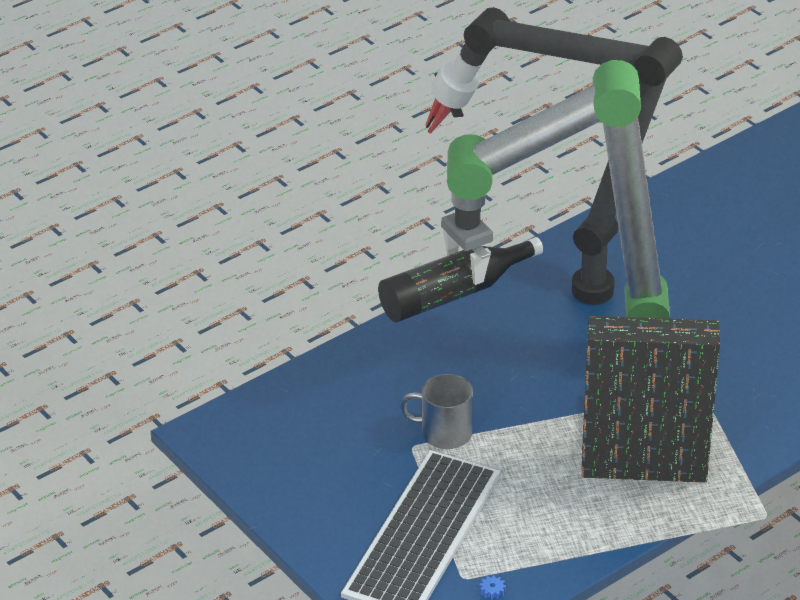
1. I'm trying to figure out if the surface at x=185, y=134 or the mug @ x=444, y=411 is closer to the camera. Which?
the mug @ x=444, y=411
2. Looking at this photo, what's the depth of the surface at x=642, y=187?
~4.07 metres
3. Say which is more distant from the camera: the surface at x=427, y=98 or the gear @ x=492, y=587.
the surface at x=427, y=98
